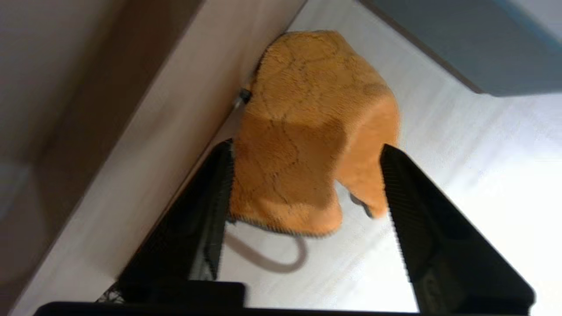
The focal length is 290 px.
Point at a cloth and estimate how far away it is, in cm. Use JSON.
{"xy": [308, 109], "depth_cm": 17.8}
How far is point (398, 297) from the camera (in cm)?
25.9
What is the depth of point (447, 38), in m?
0.193
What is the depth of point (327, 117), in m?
0.174
